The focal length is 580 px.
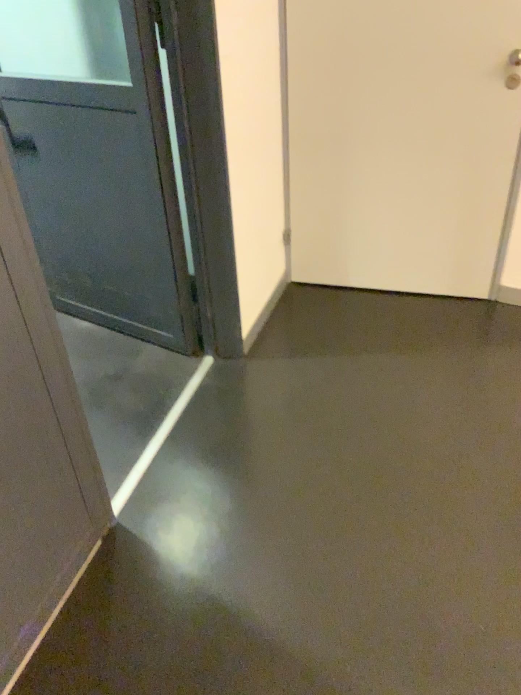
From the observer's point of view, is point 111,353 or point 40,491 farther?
point 111,353

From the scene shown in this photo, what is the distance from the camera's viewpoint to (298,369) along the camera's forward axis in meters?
2.31

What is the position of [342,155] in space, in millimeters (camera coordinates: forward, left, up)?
(2480, -352, 789)

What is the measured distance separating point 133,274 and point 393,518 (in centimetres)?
136

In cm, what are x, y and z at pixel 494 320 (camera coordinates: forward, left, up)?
(253, -102, 9)

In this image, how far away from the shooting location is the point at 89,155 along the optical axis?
6.98 feet

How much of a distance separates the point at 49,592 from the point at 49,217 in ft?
5.11

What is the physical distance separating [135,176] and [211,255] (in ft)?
1.25

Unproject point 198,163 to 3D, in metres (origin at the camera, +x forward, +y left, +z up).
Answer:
(1.95, 0.20, 0.59)

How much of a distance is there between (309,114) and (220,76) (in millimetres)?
687

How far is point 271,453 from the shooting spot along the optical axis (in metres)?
1.93

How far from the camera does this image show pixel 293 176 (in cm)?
259

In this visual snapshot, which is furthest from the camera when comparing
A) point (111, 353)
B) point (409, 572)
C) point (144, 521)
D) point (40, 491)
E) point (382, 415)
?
point (111, 353)

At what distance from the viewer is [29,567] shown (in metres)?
1.37

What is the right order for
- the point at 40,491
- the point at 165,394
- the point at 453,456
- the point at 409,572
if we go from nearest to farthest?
the point at 40,491
the point at 409,572
the point at 453,456
the point at 165,394

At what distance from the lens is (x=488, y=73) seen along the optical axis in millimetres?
2156

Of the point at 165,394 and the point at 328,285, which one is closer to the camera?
the point at 165,394

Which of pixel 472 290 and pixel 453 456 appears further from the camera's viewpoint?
pixel 472 290

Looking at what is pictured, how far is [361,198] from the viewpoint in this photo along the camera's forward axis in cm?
256

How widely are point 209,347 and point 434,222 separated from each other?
1.12 m

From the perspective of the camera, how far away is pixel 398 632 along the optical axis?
4.65 ft

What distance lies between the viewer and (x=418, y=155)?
2.39 m

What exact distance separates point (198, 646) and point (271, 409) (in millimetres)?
878
